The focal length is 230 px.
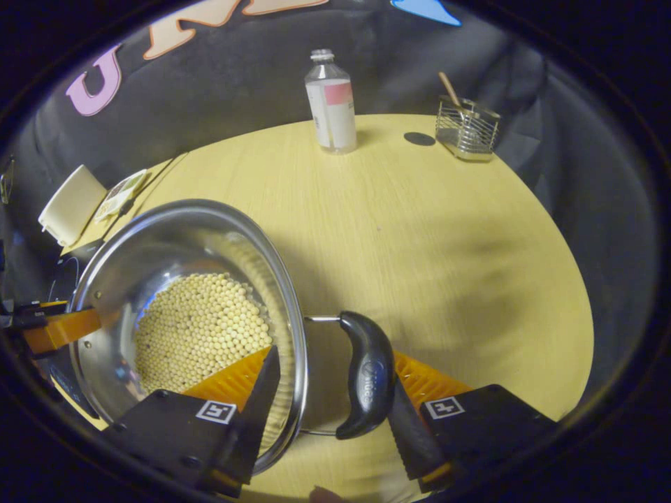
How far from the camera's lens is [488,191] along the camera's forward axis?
24.4cm

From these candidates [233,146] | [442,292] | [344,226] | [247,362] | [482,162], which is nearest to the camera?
[247,362]

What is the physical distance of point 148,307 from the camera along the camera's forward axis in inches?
7.69

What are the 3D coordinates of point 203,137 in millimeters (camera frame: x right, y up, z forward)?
(-302, 307, 390)

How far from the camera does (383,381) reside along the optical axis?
0.091 meters

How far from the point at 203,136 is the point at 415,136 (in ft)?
1.502

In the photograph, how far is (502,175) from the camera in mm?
264

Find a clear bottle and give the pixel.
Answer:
(332, 101)

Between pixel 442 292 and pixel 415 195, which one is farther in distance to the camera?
pixel 415 195

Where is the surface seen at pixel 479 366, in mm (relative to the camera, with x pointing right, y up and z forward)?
(124, -108, 136)

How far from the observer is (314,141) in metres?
0.346

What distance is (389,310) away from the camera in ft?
0.578

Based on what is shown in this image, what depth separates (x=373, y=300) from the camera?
7.18 inches

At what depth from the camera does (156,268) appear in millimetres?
196

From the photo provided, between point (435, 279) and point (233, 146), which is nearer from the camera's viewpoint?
point (435, 279)

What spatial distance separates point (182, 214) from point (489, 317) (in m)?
0.285

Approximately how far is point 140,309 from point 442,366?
33.3cm

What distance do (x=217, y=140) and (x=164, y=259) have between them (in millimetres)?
388

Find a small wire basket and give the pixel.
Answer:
(468, 129)
